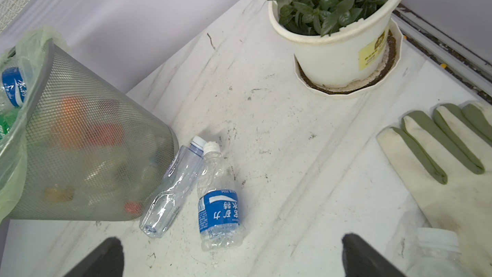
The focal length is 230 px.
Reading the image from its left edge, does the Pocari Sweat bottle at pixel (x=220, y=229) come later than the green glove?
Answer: no
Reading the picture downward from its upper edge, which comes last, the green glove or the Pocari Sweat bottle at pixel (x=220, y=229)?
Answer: the Pocari Sweat bottle
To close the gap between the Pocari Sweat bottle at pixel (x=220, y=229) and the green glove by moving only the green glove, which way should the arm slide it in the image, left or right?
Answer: left
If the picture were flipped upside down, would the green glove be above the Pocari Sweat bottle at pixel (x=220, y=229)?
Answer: no
